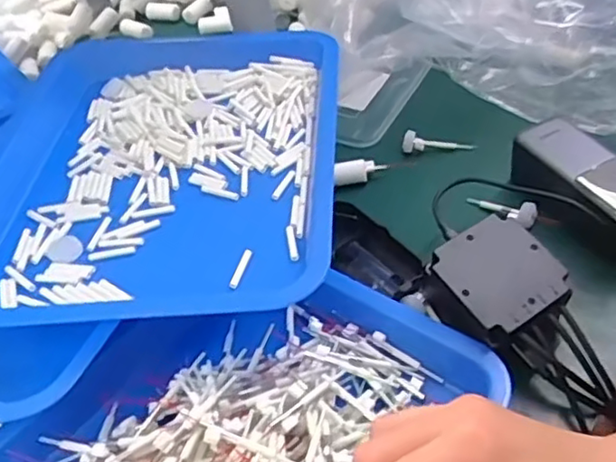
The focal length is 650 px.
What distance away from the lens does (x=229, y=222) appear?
0.48 meters

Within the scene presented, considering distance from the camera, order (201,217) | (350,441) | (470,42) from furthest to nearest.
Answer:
1. (470,42)
2. (201,217)
3. (350,441)

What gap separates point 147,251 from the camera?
464mm

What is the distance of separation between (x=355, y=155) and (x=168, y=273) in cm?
21.3

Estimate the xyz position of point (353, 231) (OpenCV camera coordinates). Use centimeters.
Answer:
(3.6, 0.0, 51.0)

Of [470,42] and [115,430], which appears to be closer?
[115,430]

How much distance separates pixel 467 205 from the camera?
545 millimetres

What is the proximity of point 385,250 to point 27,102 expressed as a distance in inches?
15.84

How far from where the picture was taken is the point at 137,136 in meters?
0.56

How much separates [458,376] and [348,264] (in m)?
0.13

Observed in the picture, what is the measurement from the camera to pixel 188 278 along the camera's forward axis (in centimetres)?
44.3

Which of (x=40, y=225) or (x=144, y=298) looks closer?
(x=144, y=298)

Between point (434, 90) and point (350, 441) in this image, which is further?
point (434, 90)

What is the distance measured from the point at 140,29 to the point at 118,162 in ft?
1.26

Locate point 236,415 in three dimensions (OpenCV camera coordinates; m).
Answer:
(-0.040, 0.107, 0.388)

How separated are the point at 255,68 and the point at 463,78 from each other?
0.647 ft

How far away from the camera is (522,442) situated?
236mm

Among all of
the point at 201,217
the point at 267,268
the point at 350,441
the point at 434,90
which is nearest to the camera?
the point at 350,441

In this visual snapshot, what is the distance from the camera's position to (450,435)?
23.7 centimetres

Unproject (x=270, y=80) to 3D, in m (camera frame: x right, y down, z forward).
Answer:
(-0.033, -0.136, 0.587)

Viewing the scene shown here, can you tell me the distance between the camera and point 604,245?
17.73 inches

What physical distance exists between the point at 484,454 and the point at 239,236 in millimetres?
270

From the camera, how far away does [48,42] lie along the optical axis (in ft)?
2.77
